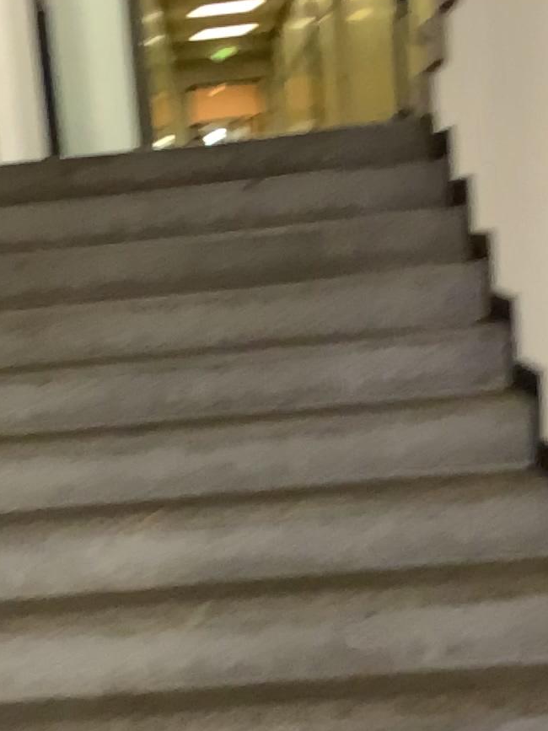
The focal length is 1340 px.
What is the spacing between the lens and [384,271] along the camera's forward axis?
14.0 feet

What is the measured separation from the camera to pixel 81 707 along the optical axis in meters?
2.90

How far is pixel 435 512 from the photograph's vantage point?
340cm

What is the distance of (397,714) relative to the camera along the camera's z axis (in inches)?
114

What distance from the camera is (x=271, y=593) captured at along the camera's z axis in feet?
10.5

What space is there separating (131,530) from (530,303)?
1.16 meters

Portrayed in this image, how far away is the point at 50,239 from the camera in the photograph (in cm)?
461

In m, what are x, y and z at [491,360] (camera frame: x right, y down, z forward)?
(0.60, -0.01, 3.78)

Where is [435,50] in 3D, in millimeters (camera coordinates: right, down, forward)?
(512, -1007, 4521)

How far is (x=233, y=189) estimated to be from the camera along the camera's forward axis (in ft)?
15.9

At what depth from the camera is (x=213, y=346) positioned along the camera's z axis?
4028mm

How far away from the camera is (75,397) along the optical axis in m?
3.83

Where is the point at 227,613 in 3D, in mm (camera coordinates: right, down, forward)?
(-109, 582, 3124)
